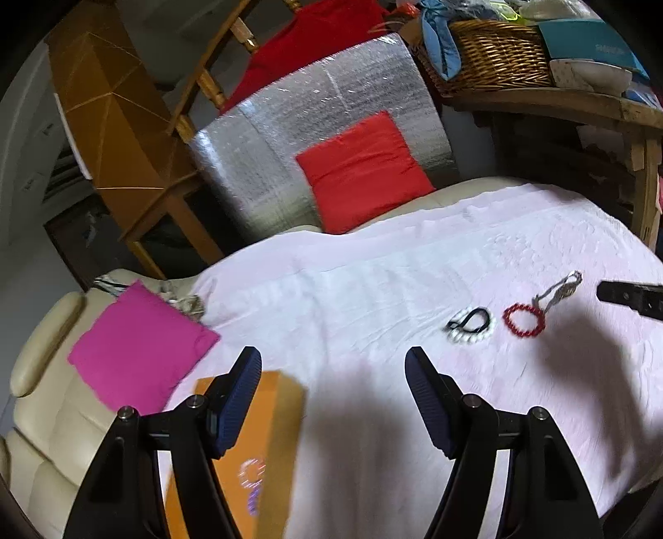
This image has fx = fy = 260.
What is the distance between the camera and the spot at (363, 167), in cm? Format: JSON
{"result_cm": 81.0}
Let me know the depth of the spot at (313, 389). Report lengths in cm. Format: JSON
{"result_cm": 35.2}
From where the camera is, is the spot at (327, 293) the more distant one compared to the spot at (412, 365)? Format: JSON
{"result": true}
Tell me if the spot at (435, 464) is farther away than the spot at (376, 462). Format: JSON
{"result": false}
